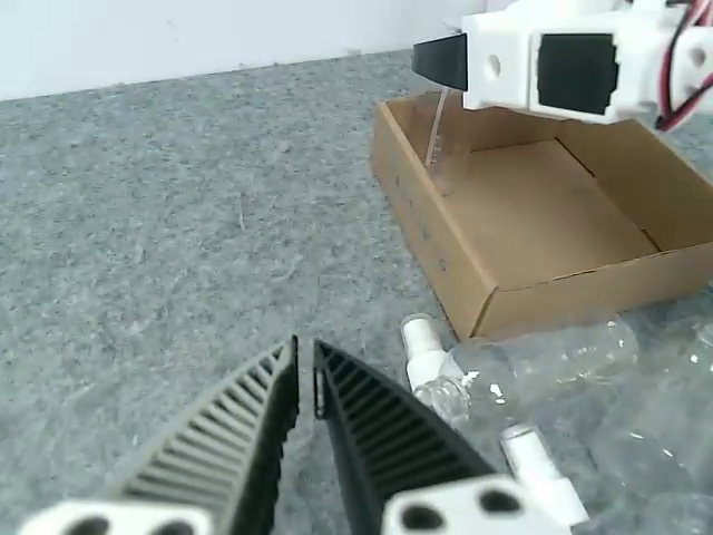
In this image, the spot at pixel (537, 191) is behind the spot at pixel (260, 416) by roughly 27.3 centimeters.
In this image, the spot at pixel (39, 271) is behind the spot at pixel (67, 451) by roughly 6.4 centimeters.
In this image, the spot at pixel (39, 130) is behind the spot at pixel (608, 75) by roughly 19.2 centimeters.
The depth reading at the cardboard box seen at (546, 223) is 35.3 centimeters.
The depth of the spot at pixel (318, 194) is 34.5 centimeters.
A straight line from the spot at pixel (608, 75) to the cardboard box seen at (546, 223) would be 18.2 centimeters long.
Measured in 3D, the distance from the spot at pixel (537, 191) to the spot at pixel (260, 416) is 32.7 centimeters.
